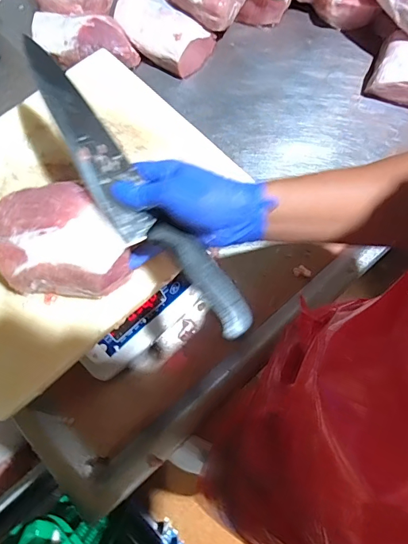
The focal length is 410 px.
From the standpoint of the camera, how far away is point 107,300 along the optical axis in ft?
1.40

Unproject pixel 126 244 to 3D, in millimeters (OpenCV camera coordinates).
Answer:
(-73, -26, 374)

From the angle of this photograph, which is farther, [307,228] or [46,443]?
[46,443]

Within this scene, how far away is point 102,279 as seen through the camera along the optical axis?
38.3 cm

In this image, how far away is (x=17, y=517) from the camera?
97.4 centimetres

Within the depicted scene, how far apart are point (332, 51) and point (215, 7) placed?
0.836ft

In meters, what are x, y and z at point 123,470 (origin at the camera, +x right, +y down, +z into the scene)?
(-0.107, 0.263, 0.530)

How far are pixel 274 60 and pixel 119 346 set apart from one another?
0.62 m

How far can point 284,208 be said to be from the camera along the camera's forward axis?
0.35 metres

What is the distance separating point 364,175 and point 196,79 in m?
0.51

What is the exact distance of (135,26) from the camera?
29.30 inches

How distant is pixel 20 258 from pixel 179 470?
113.7cm

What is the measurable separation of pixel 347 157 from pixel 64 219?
0.54 meters

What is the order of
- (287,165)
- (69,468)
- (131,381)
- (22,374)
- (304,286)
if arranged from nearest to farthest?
(22,374), (69,468), (131,381), (304,286), (287,165)

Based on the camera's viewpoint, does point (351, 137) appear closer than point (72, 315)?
No

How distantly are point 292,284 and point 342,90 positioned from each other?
405 millimetres

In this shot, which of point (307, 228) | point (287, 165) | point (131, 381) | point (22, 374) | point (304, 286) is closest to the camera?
point (307, 228)

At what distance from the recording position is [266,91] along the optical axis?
30.20 inches

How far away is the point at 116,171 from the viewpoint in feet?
1.26

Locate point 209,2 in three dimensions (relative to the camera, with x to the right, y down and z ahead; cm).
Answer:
(0.8, -47.7, 72.0)

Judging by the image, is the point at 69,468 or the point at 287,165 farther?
the point at 287,165

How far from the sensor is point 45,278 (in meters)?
0.39

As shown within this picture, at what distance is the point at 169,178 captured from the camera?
34.9cm
